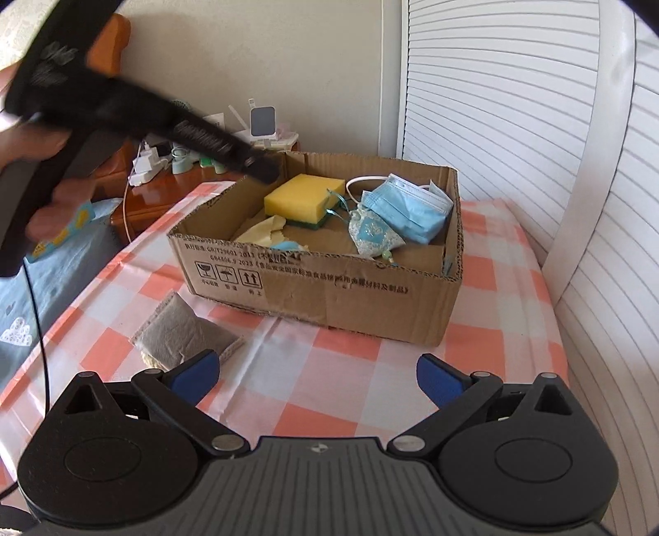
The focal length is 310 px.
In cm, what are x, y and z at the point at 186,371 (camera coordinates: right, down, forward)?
(-5.2, 3.5, 10.9)

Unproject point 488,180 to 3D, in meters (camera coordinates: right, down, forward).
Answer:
(0.308, -0.187, 0.481)

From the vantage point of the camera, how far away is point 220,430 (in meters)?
0.064

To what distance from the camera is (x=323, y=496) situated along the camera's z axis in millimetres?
45

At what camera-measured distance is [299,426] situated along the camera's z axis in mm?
199

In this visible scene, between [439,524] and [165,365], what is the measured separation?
23.5 centimetres

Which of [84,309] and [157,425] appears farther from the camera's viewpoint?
[84,309]

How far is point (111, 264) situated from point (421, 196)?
1.342 feet

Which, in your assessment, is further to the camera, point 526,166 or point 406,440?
point 526,166

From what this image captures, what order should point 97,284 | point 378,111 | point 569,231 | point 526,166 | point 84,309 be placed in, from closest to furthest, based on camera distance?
point 569,231, point 84,309, point 97,284, point 526,166, point 378,111

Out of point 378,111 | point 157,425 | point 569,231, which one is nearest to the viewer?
point 157,425

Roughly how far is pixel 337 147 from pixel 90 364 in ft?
3.099

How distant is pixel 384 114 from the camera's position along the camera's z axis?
2.864 feet

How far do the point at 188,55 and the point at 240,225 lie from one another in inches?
30.30

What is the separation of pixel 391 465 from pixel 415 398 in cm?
17.3

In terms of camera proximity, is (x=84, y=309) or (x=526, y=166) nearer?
(x=84, y=309)

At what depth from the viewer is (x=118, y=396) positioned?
78 millimetres

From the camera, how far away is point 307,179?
39.0 centimetres

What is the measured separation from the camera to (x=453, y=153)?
591 mm

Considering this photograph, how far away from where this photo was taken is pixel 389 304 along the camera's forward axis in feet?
0.720

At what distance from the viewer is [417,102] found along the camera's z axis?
0.727 m

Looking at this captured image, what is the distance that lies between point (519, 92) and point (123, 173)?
3.052 ft

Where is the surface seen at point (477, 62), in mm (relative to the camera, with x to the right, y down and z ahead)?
(292, -410, 406)
